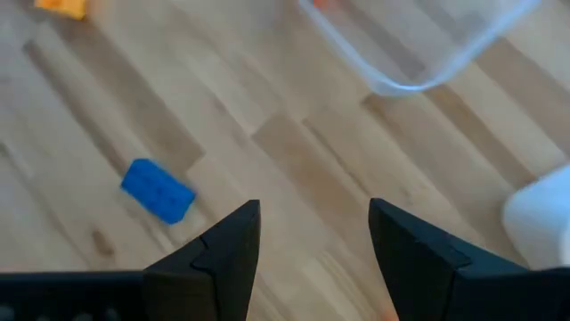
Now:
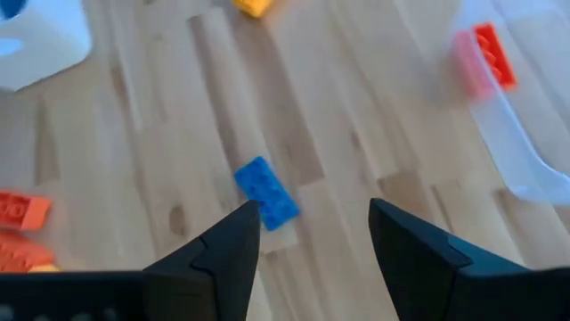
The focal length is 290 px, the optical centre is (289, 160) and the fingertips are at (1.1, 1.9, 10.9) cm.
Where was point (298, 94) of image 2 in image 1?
[151, 82]
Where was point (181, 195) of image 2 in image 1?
[94, 220]
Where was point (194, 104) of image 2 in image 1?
[67, 133]
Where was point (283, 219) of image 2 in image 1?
[184, 207]
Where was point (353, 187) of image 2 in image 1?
[234, 152]
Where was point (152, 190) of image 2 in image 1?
[67, 224]
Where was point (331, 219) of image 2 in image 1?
[225, 189]
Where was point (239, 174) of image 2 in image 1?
[127, 181]
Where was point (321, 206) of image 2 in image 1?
[213, 180]
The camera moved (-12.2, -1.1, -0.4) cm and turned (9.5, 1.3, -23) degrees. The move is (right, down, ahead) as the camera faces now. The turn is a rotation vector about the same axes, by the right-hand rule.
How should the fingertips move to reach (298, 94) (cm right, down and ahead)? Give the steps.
Match in image 1: (151, 82)
Lens distortion: small
Without the rotation = (151, 82) rotated by (-9.5, -1.3, 23) degrees = (180, 83)
Shift in x = 180 − 298 = -118 px
Pixels from centre = 180 − 289 = -109 px
Depth = (focal length × move right − pixels from centre × move ahead) / shift = (290 × (-12.2) − (-109) × (-0.4)) / (-118) = (-3538 − 43.6) / (-118) = -3581.6 / (-118) = 30.4 cm
Right of the camera = (x − centre x) × depth / focal length = (298 − 289) × 30.4 / 290 = 0.9 cm
Down from the camera = (y − centre y) × depth / focal length = (94 − 160) × 30.4 / 290 = -6.9 cm
From the fingertips = (right, down, depth) − fingertips = (0.9, -6.9, 30.4) − (1.1, 1.9, 10.9) = (-0.2, -8.8, 19.5) cm
Would the fingertips close on that exact spot? no
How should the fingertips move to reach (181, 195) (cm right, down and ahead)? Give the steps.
Match in image 1: (94, 220)
Lens distortion: small
Without the rotation = (94, 220) rotated by (-9.5, -1.3, 23) degrees = (61, 185)
Shift in x = 61 − 181 = -120 px
Pixels from centre = 61 − 289 = -228 px
Depth = (focal length × move right − pixels from centre × move ahead) / shift = (290 × (-12.2) − (-228) × (-0.4)) / (-120) = (-3538 − 91.2) / (-120) = -3629.2 / (-120) = 30.2 cm
Right of the camera ≈ -11.4 cm
Down from the camera ≈ 3.7 cm
From the fingertips = (right, down, depth) − fingertips = (-11.4, 3.7, 30.2) − (1.1, 1.9, 10.9) = (-12.5, 1.8, 19.3) cm
Would the fingertips close on that exact spot? no
